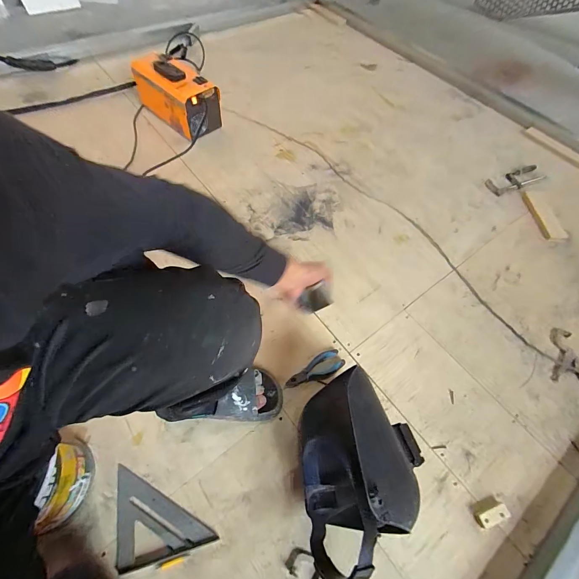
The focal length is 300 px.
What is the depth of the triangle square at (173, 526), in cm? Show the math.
Edges: (121, 464), (121, 575)
Real size ≈ 21.6 cm
Size in the image = 575 - 464 = 111 px
Distance from the camera = focal length * real size / size in the image = 300 * 21.6 / 111 = 58.4 cm
